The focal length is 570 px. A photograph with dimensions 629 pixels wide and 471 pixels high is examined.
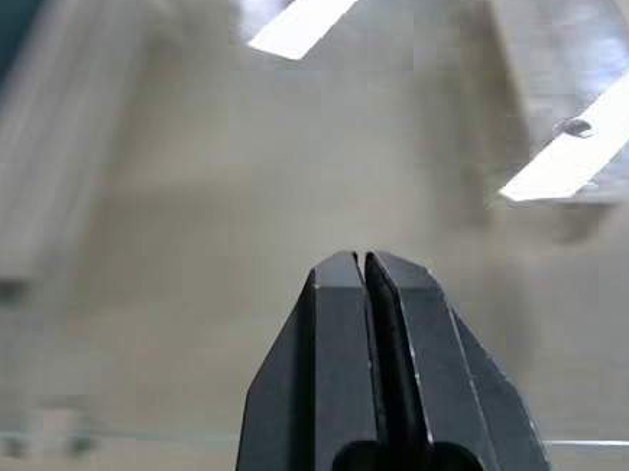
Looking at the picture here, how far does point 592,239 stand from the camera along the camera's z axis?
6.59 inches

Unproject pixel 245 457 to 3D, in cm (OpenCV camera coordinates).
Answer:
(-0.7, 2.3, 5.9)

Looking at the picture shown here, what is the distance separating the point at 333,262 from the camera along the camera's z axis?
88 millimetres

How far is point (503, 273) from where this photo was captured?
0.541 ft

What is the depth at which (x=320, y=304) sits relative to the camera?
0.245ft

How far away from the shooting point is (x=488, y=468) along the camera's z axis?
57 millimetres

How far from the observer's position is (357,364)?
0.066 meters

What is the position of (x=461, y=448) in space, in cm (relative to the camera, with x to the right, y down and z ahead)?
(1.5, 2.2, 5.8)

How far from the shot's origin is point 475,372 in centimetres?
6.8

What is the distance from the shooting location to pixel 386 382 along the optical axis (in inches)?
2.69

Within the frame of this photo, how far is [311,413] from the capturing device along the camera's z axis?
62mm
